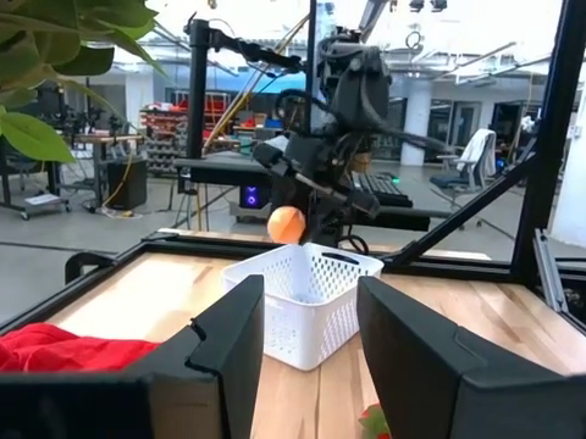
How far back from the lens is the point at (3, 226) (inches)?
129
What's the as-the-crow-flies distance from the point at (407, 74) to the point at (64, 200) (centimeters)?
379
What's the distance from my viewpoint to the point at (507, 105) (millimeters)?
4405
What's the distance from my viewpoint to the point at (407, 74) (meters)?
4.41
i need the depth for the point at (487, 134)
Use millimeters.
4403
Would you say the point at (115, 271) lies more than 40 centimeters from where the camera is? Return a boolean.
True
